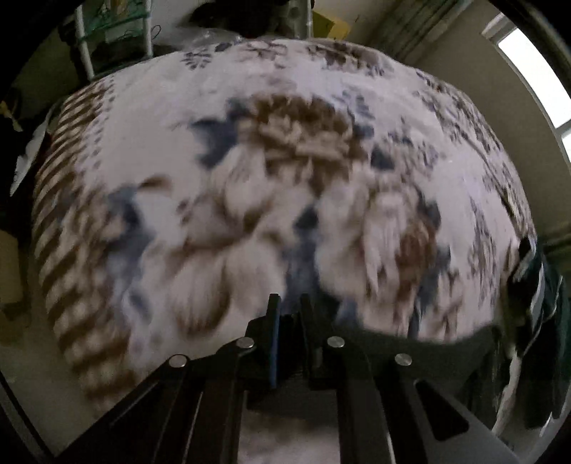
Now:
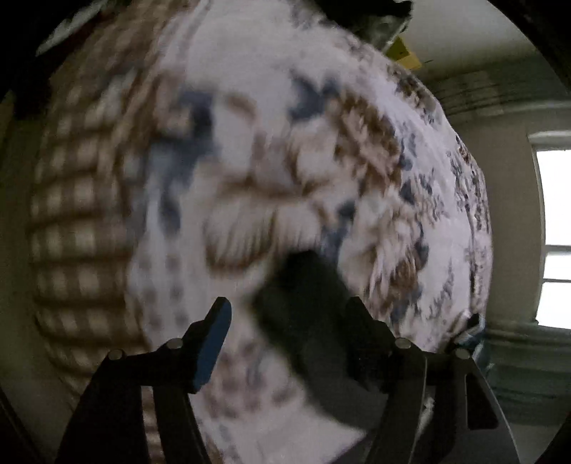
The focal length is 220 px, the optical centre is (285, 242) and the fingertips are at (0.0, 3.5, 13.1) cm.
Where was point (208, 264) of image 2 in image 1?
[182, 331]
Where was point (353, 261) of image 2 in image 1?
[336, 267]
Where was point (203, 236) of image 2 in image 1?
[169, 311]
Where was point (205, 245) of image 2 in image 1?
[173, 317]
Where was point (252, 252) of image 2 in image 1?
[213, 308]
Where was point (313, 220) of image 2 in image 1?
[268, 249]
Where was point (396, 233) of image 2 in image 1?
[383, 210]
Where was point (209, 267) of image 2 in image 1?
[183, 334]
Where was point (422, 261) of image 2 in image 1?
[435, 220]
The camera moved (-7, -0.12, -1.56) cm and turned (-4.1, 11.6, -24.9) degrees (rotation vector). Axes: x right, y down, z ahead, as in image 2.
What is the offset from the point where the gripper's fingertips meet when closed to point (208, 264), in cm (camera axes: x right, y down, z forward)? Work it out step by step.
Same point in image 1: (182, 331)
Lens distortion: too large to triangulate
Estimated depth ~ 13.9 cm
Right of the camera ~ -5.1 cm
Down from the camera ~ 1.4 cm
From the fingertips = (right, down, depth) - fingertips = (-5.1, 1.4, 13.9) - (0.0, 3.5, 13.1) = (-5.1, -2.1, 0.8) cm
Between the fingers? no
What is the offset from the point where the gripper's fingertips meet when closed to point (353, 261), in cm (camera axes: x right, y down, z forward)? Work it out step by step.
Same point in image 1: (336, 267)
Lens distortion: small
Corrected for the turn = (336, 267) rotated by (4.1, -11.6, 24.9) degrees = (280, 260)
Parallax in x = 280 - 353 = -73 px
Pixels from centre = 280 - 285 = -5 px
Depth = (focal length * move right - pixels from centre * move ahead) / parallax = (220 * (-7) - (-5) * (-1.56)) / (-73) = (-1540 - 7.8) / (-73) = -1547.8 / (-73) = 21.2 cm
Right of the camera ~ 6.7 cm
Down from the camera ~ 1.8 cm
From the fingertips = (right, down, depth) - fingertips = (6.7, 1.8, 21.2) - (0.0, 3.5, 13.1) = (6.7, -1.7, 8.1) cm
Between the fingers? no
